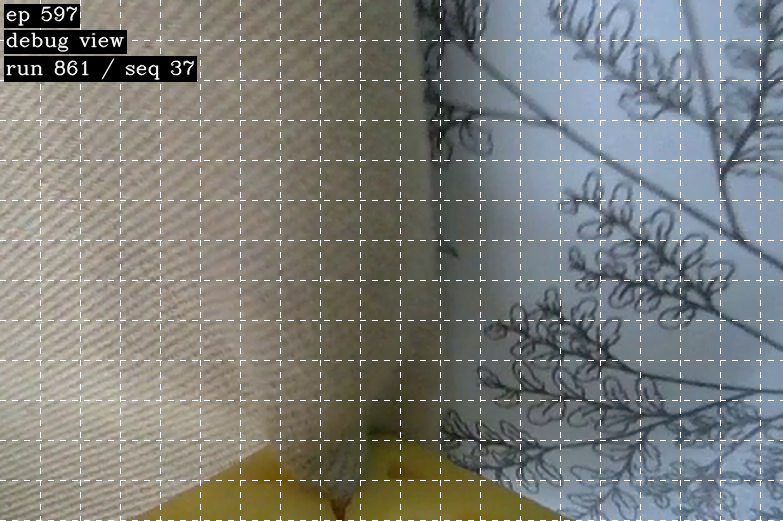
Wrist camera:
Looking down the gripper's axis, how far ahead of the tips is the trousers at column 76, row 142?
0.4in.

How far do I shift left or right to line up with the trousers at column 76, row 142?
1.2in to the left.

